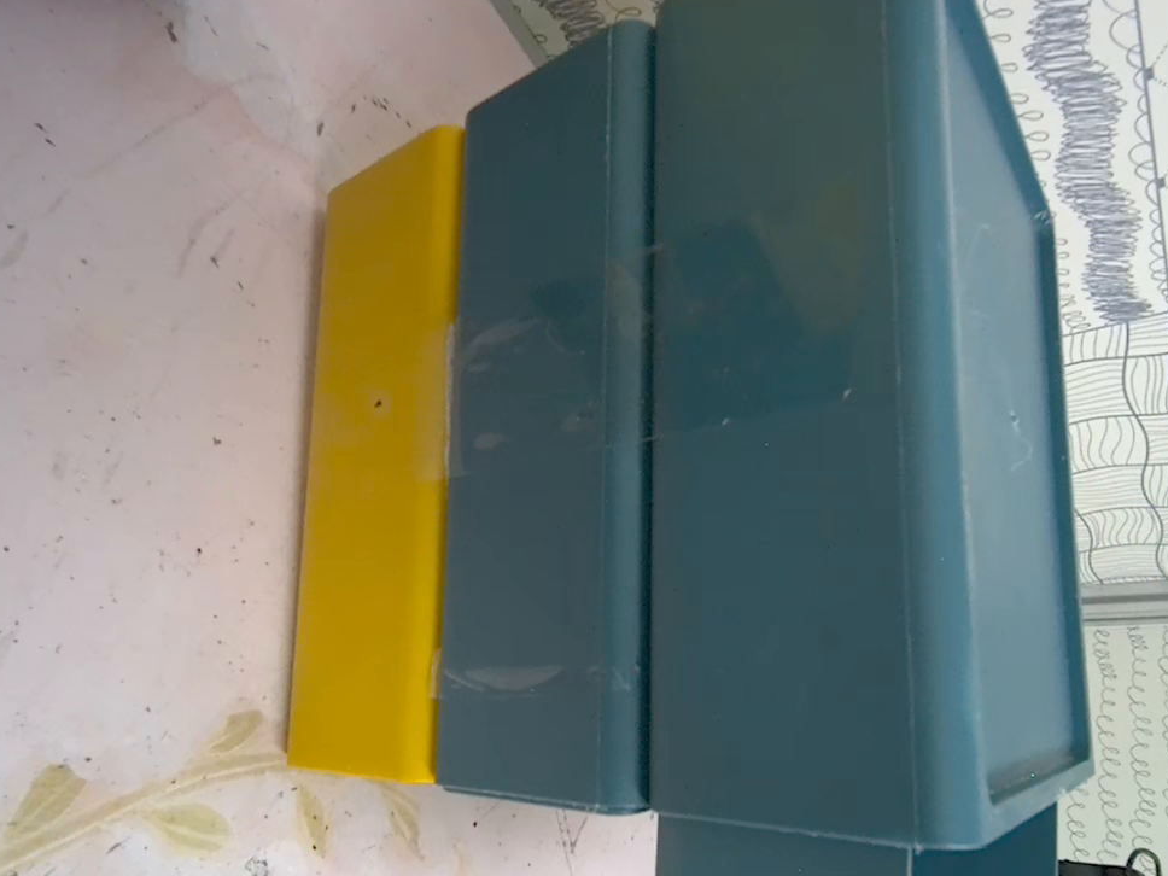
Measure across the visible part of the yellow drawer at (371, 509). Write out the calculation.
Actual size ≈ 19.5 cm
Opposite edges: (360, 776), (388, 154)
Size in pixels = √((388 - 360)² + (776 - 154)²) = 623 px
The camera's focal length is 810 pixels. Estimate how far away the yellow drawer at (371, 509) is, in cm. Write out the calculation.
Distance from the camera = focal length × actual size / size in pixels = 810 × 19.5 / 623 = 25.4 cm
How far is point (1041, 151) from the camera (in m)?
0.457
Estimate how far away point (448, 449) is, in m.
0.249
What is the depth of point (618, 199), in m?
0.217
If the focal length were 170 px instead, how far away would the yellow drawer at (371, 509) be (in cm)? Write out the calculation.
Distance from the camera = focal length × actual size / size in pixels = 170 × 19.5 / 623 = 5.3 cm
